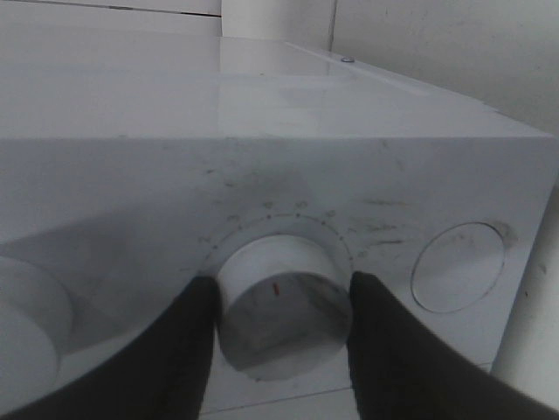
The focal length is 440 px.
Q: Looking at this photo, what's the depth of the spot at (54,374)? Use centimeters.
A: Looks like 10.4 cm.
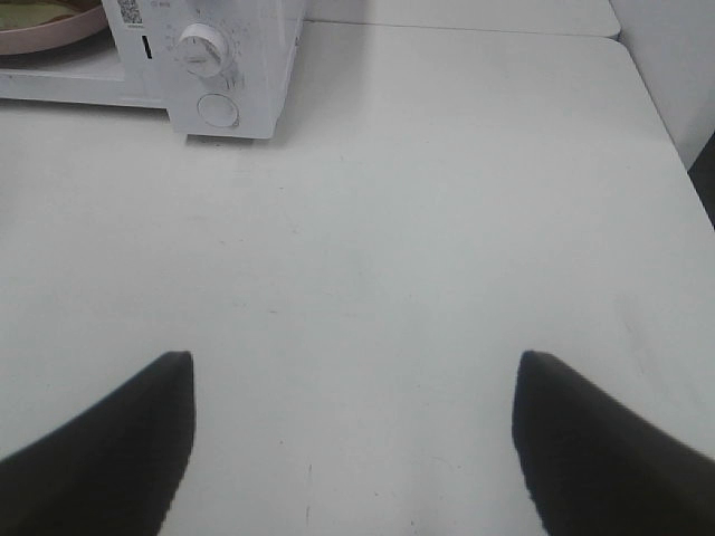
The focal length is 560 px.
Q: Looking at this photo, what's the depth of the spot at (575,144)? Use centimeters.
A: Looks like 55.8 cm.
